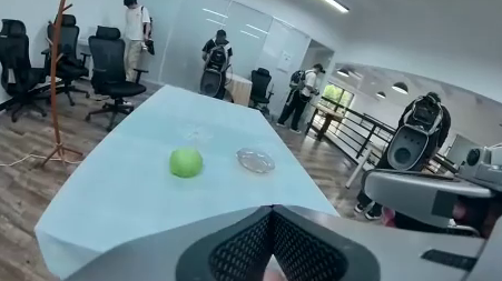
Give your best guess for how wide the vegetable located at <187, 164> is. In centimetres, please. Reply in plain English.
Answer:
I'd estimate 9.7 cm.
